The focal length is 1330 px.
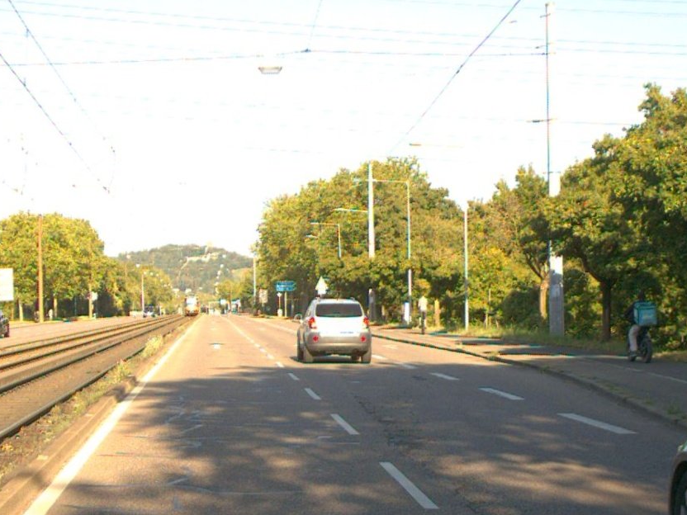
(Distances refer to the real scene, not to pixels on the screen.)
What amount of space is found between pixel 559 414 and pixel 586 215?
2212 cm

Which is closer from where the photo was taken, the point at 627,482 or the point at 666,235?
the point at 627,482

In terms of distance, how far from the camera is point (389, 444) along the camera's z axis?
601 inches

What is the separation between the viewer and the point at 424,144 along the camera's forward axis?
6324 cm

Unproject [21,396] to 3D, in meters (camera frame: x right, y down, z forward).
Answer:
(-6.30, 2.58, 25.63)

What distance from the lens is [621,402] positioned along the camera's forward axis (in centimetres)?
2168

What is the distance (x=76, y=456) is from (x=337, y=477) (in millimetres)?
3157

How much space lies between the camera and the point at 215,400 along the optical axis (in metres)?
22.0

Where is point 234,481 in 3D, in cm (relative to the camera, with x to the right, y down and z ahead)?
(-99, 194, 1200)

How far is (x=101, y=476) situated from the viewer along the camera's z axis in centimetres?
1225

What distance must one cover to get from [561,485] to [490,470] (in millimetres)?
1071

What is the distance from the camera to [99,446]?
14765 mm

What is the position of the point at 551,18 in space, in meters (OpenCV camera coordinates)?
(7.37, -8.07, 48.24)

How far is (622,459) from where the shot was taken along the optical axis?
1378cm

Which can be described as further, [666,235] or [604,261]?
[604,261]

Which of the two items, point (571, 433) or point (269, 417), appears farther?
point (269, 417)

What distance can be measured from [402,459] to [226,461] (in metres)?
1.84

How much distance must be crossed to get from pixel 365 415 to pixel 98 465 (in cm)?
681

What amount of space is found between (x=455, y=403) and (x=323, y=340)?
1356cm

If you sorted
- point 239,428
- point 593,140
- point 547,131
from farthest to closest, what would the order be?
point 593,140 > point 547,131 > point 239,428

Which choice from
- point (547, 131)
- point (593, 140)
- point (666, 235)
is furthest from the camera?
point (593, 140)

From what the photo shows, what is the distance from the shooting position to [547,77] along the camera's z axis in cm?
4809

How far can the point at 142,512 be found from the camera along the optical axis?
1017 cm
